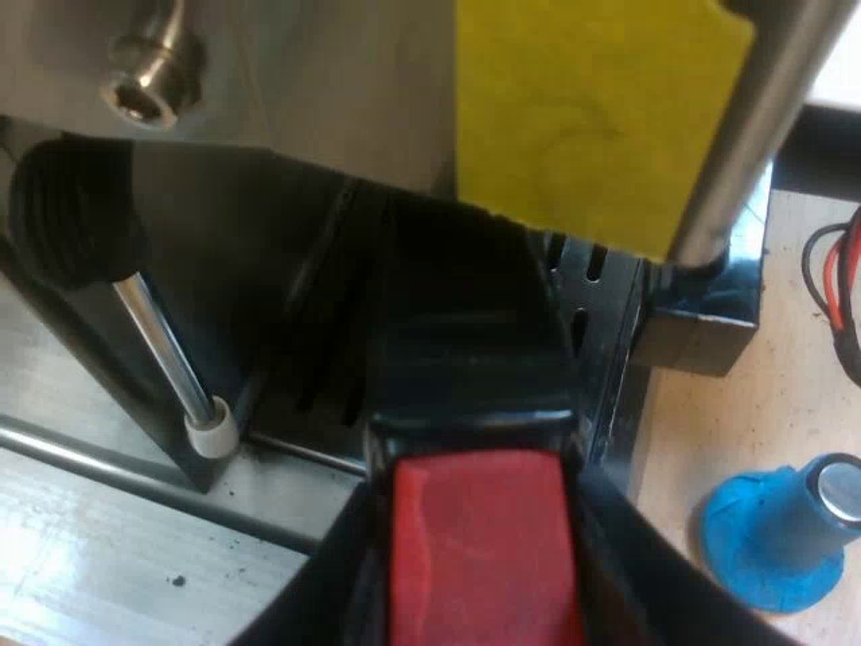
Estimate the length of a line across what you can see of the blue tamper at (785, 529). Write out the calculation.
Physical size ≈ 4.8 cm
Endpoints: (771, 469), (804, 610)
Size in pixels = sqrt((804 - 771)^2 + (610 - 469)^2) = 145 px
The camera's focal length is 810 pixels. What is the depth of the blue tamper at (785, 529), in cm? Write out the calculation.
Depth = focal length * physical size / size in pixels = 810 * 4.8 / 145 = 26.8 cm
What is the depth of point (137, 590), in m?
0.247
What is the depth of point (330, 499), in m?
0.256
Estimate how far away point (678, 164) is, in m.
0.082
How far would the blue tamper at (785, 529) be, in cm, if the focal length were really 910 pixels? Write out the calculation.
Depth = focal length * physical size / size in pixels = 910 * 4.8 / 145 = 30.1 cm
